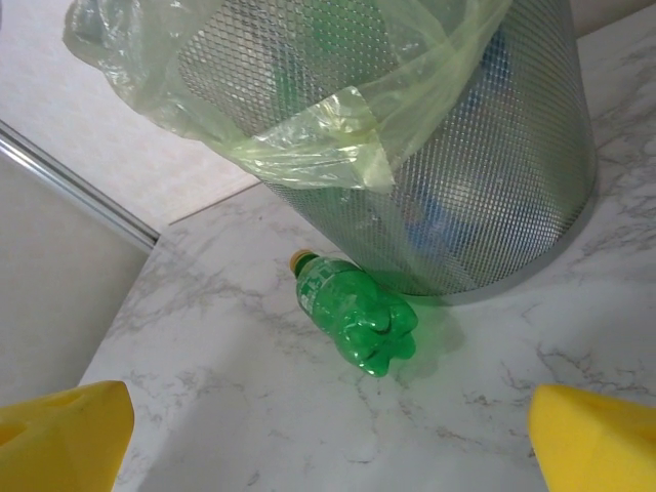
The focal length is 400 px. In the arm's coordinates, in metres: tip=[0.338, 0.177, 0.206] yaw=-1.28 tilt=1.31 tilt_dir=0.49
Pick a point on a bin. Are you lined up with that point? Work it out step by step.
Bin: pixel (482, 174)
Spot straight below the gripper: below the picture
Error right in the picture ≈ 0.048 m
Error up in the picture ≈ 0.142 m
Picture right, in the arm's axes = (cos(yaw), sin(yaw)) = (cos(-1.28), sin(-1.28)) = (0.287, -0.958)
Picture up, in the arm's axes = (-sin(yaw), cos(yaw)) = (0.958, 0.287)
Move = error right * picture right + error up * picture up = 0.048 * (0.287, -0.958) + 0.142 * (0.958, 0.287) = (0.150, -0.005) m
Target = tip + move = (0.338, 0.177) + (0.150, -0.005) = (0.488, 0.172) m
Length of the move = sqrt(0.150^2 + (-0.005)^2) = 0.150 m
Lined up (within 0.02 m)? 0.150 >= 0.02, so no
